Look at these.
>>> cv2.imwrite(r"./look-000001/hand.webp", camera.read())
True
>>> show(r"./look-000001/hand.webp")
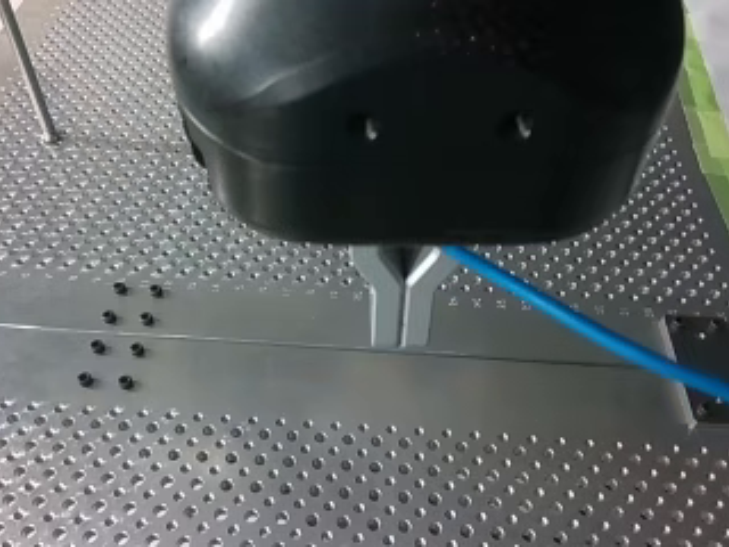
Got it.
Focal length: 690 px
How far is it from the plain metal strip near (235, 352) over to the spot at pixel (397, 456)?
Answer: The distance is about 15.0 cm.
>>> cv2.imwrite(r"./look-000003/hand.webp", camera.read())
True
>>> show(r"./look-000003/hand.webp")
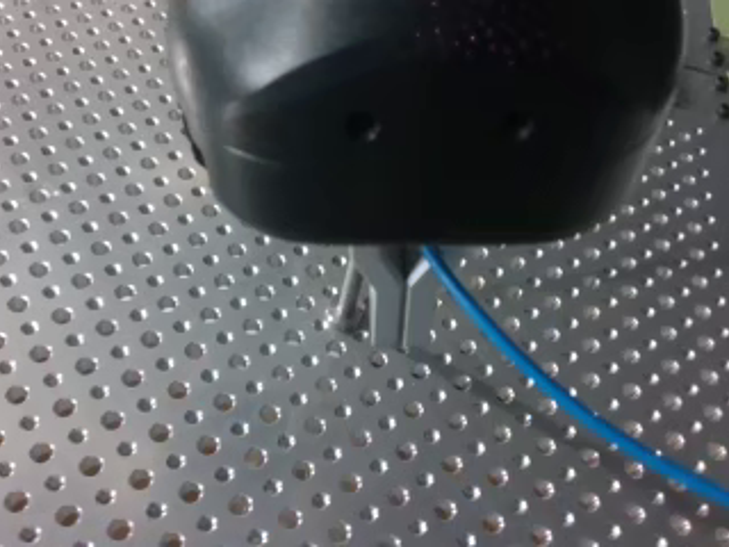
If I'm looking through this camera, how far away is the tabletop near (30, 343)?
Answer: Looks like 29.3 cm.
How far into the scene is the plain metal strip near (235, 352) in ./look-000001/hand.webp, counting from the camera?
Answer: Roughly 53.4 cm.
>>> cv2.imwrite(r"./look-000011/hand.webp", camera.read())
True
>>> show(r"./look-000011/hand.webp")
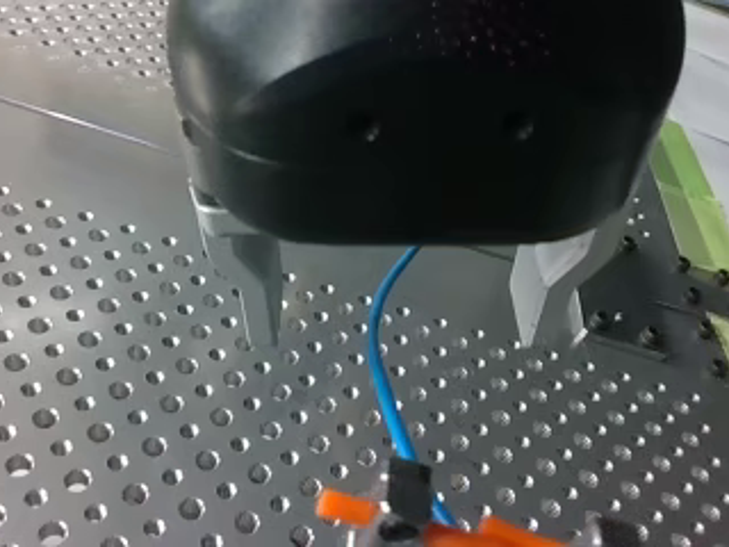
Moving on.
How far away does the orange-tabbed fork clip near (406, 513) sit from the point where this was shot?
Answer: Roughly 7.6 cm from the viewpoint.
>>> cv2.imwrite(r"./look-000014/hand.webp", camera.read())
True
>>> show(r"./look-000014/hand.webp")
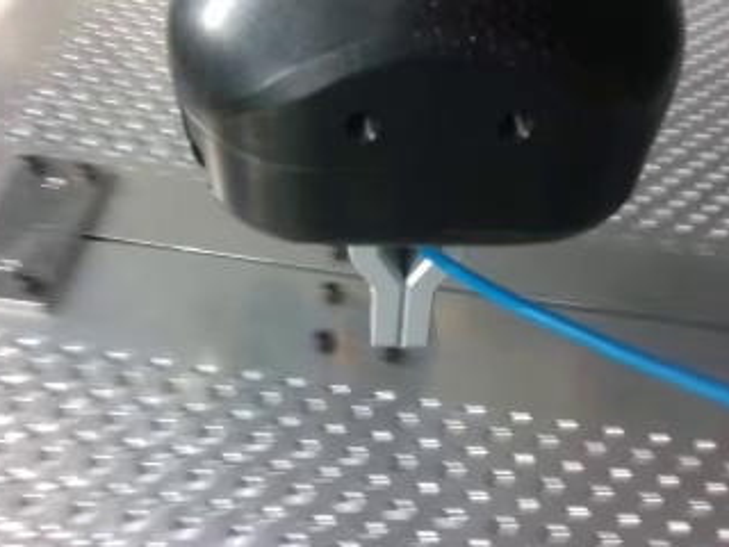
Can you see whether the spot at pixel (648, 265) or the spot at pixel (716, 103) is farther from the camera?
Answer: The spot at pixel (716, 103) is farther.
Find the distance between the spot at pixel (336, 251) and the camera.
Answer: 36.0 cm from the camera.
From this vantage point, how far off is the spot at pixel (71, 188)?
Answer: Approximately 36.8 cm.
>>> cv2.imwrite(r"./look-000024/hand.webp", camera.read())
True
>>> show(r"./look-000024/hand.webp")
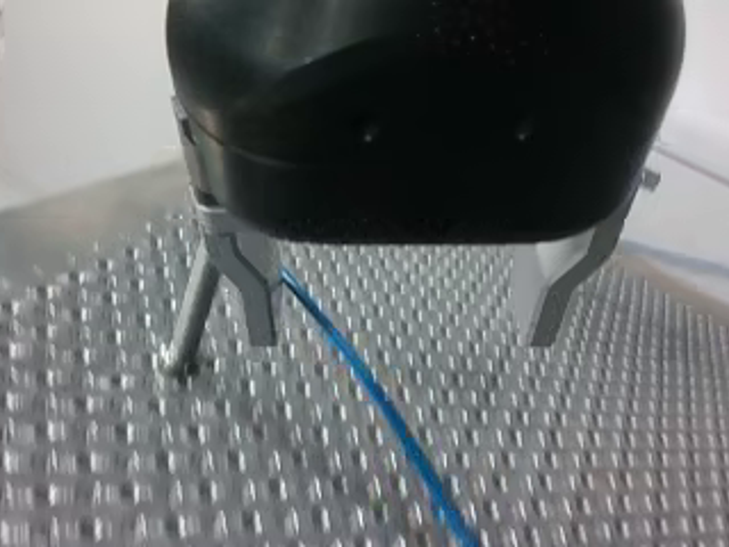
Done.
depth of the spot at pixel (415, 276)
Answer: Estimated at 47.3 cm.
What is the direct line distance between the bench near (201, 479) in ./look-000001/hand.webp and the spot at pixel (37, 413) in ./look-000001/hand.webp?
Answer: Approximately 13.4 cm.
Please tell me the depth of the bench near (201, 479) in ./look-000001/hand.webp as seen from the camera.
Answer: About 46.3 cm from the camera.
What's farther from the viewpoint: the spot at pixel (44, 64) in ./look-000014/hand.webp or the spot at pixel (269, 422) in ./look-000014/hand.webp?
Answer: The more distant is the spot at pixel (44, 64) in ./look-000014/hand.webp.
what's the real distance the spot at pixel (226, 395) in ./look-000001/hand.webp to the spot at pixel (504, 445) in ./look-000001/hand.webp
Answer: Looks like 20.4 cm.
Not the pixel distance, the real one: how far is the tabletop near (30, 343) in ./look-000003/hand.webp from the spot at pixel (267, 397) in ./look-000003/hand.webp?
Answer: Looks like 10.4 cm.
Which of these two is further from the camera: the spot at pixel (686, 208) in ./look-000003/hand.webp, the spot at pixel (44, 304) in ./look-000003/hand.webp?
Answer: It would be the spot at pixel (686, 208) in ./look-000003/hand.webp.
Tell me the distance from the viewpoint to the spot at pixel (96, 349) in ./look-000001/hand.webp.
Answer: 52.7 cm.
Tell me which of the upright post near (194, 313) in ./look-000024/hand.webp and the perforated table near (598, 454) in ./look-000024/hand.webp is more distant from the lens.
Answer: The perforated table is further.
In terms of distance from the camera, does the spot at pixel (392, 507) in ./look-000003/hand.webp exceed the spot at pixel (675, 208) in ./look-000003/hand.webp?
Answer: No.
